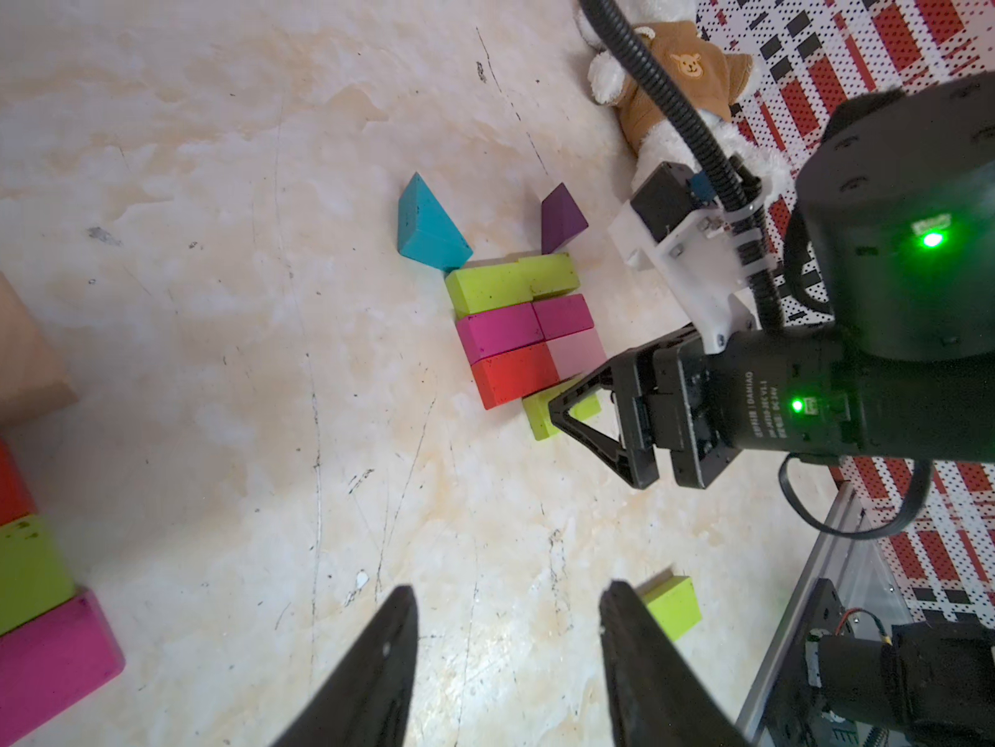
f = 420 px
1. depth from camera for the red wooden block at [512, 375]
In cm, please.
27.9 cm
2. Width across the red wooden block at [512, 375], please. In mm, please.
29 mm
